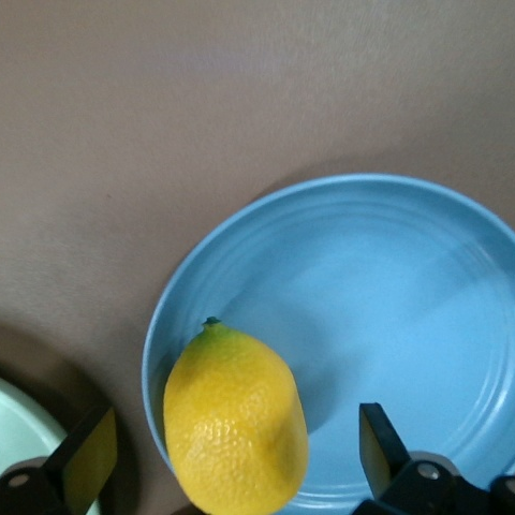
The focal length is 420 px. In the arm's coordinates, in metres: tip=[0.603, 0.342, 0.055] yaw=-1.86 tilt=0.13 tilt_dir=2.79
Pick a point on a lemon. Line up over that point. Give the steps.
Lemon: pixel (237, 425)
Spot straight below the gripper: (238, 410)
Error right in the picture ≈ 0.000 m
Error up in the picture ≈ -0.002 m
Picture right, in the arm's axes = (cos(yaw), sin(yaw)) = (cos(-1.86), sin(-1.86)) = (-0.285, -0.958)
Picture up, in the arm's axes = (-sin(yaw), cos(yaw)) = (0.958, -0.285)
Move = error right * picture right + error up * picture up = 0.000 * (-0.285, -0.958) + (-0.002) * (0.958, -0.285) = (-0.002, 0.001) m
Goal = tip + move = (0.603, 0.342) + (-0.002, 0.001) = (0.601, 0.343) m
Distance to move = sqrt((-0.002)^2 + 0.001^2) = 0.002 m
Lined up before the move (within 0.02 m)? 0.002 < 0.02, so yes
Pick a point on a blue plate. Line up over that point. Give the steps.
Blue plate: pixel (413, 311)
Spot straight below the gripper: (238, 410)
Error right in the picture ≈ 0.083 m
Error up in the picture ≈ 0.024 m
Picture right, in the arm's axes = (cos(yaw), sin(yaw)) = (cos(-1.86), sin(-1.86)) = (-0.285, -0.958)
Picture up, in the arm's axes = (-sin(yaw), cos(yaw)) = (0.958, -0.285)
Move = error right * picture right + error up * picture up = 0.083 * (-0.285, -0.958) + 0.024 * (0.958, -0.285) = (-0.001, -0.086) m
Goal = tip + move = (0.603, 0.342) + (-0.001, -0.086) = (0.602, 0.256) m
Distance to move = sqrt((-0.001)^2 + (-0.086)^2) = 0.086 m
Lined up before the move (within 0.02 m)? 0.086 >= 0.02, so no
